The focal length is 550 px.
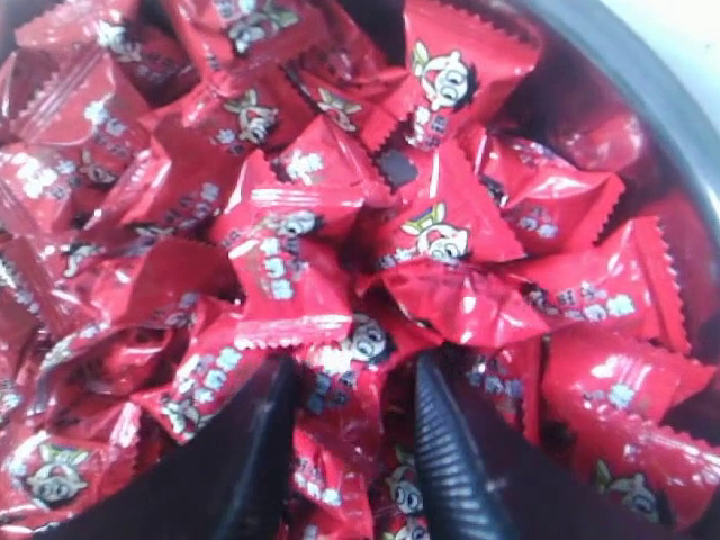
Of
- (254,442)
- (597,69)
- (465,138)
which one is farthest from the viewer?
(465,138)

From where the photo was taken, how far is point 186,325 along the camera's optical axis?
0.441 ft

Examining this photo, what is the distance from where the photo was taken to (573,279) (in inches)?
4.83

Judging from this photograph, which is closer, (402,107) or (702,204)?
(702,204)

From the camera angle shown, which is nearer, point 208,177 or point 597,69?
point 597,69

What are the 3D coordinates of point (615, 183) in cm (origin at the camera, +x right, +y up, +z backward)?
(5.3, 1.3, -11.5)

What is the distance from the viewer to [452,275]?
4.65 inches

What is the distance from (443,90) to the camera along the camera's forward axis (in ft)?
0.401

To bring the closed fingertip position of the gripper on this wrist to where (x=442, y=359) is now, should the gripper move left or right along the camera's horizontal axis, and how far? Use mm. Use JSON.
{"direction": "right", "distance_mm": 18}

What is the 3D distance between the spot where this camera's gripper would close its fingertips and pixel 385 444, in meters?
0.020

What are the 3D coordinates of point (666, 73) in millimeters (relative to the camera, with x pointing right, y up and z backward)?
(55, 31, -100)

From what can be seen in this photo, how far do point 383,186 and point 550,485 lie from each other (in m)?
0.077

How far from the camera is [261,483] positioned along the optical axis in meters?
0.083

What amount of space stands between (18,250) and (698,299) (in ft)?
0.492

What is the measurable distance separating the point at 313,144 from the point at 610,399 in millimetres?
87

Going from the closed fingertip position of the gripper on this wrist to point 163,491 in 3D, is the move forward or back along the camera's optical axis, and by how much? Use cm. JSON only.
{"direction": "back", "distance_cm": 5.2}

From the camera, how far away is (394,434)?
0.434 feet

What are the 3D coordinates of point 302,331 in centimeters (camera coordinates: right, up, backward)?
(-1.2, -1.8, -11.7)

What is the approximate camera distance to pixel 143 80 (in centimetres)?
13.9

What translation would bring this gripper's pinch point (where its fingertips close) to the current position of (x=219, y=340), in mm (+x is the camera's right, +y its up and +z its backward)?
(-31, 11, -6)

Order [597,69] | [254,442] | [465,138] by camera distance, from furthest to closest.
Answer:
1. [465,138]
2. [597,69]
3. [254,442]

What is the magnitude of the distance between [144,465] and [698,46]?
0.544 ft

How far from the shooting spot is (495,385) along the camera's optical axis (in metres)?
0.127

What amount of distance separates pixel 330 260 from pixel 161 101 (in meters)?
0.064

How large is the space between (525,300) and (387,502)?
0.194 ft

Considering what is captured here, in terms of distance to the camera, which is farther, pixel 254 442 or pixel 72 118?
pixel 72 118

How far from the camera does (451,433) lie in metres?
0.087
